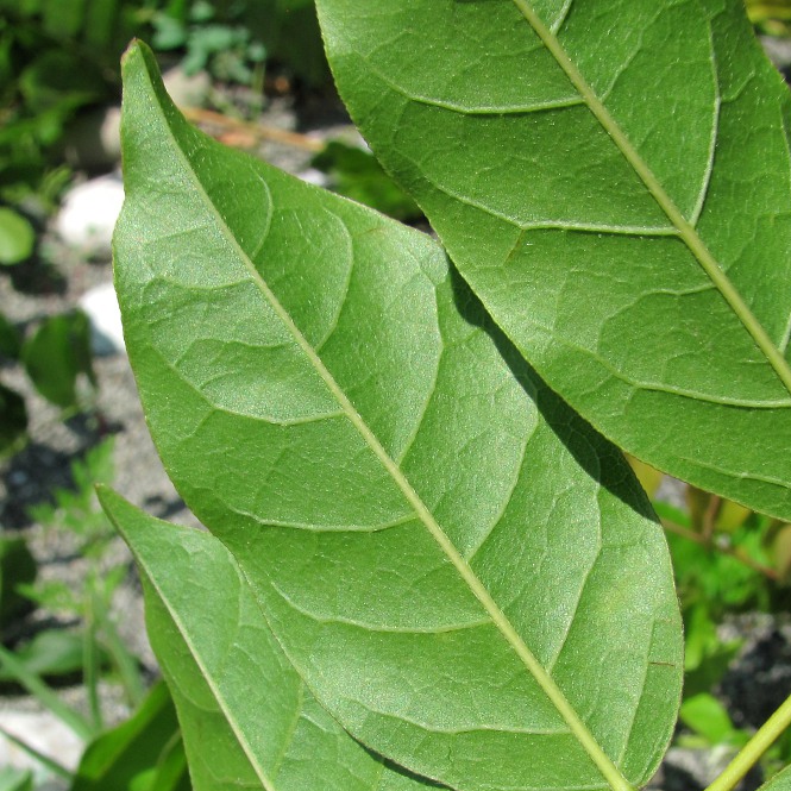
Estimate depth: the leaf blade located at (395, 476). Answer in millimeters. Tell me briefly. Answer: The leaf blade located at (395, 476) lies at roughly 154 mm from the camera.
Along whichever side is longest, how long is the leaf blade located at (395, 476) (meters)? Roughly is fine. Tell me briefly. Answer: The longest side of the leaf blade located at (395, 476) is approximately 0.09 m.
